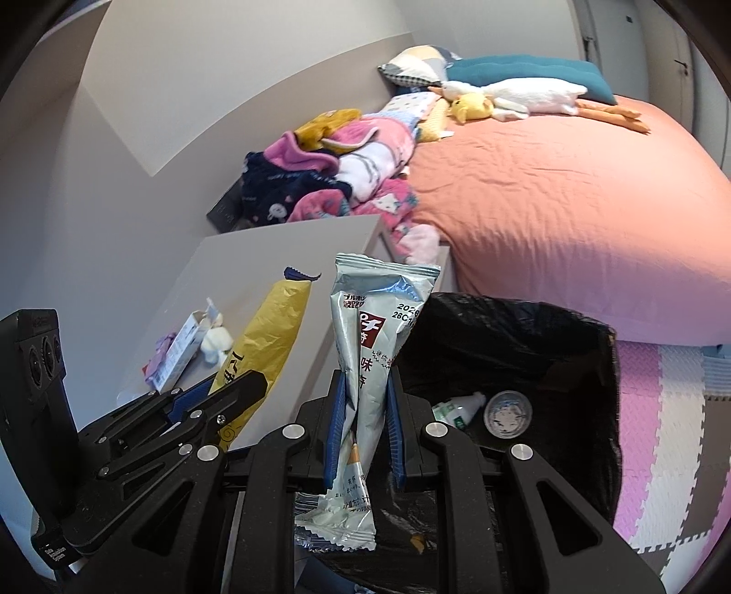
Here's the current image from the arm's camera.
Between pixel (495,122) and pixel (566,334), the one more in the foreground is pixel (566,334).
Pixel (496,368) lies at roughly 16.9 inches from the camera.
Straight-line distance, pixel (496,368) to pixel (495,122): 44.9 inches.
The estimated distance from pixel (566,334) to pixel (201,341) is 19.1 inches.
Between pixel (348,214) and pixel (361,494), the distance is 22.4 inches.
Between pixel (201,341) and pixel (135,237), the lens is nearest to pixel (201,341).
